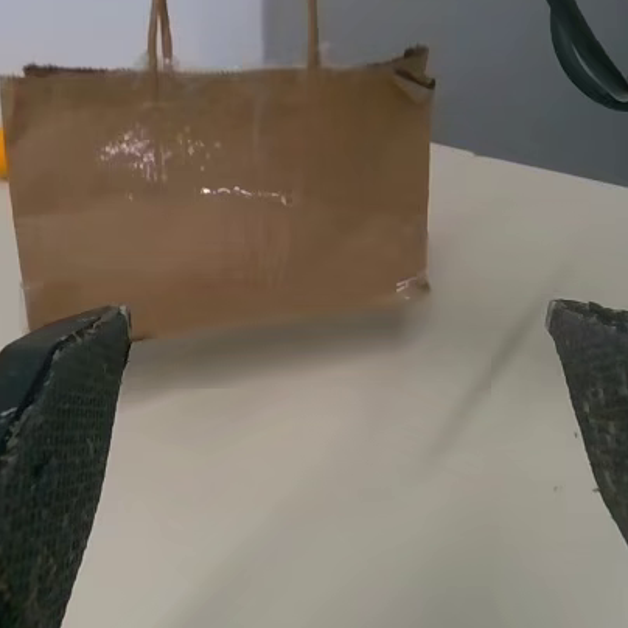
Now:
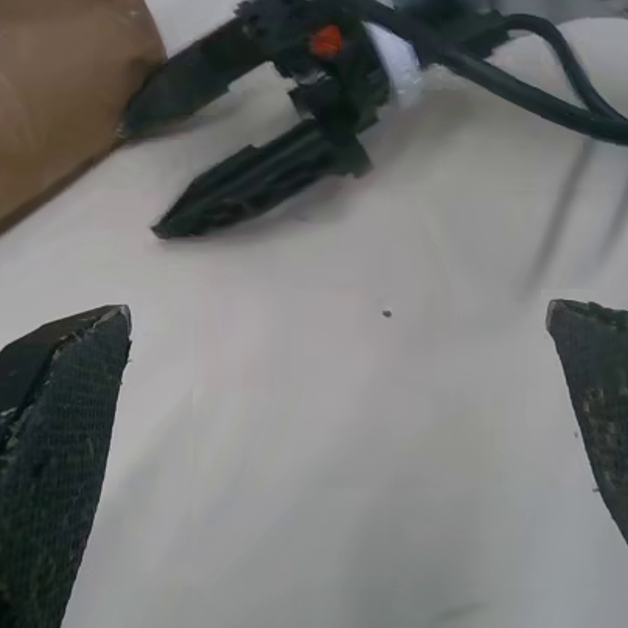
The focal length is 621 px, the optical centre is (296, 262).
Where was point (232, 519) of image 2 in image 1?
out of view
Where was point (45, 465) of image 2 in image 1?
on the gripper
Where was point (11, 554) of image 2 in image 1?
on the gripper
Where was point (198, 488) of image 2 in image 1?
out of view
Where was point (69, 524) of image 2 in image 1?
on the gripper
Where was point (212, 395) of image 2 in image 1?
out of view
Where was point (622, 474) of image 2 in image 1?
on the gripper
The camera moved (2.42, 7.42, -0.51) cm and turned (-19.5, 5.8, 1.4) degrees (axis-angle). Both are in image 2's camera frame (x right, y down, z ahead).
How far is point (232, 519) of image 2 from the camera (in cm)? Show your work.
Match in image 1: out of view, so can't triangulate
Depth by eye ≈ 18.3 cm
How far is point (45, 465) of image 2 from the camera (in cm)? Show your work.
Match in image 1: it moves with the camera, so can't triangulate
Depth by eye ≈ 6.8 cm
